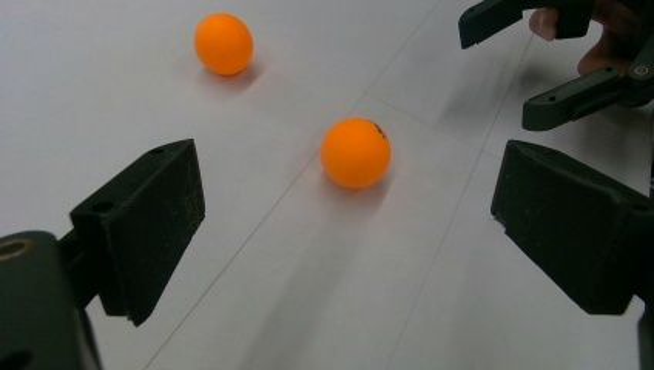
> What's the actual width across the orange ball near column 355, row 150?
0.038 m
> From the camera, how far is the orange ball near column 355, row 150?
0.176 m
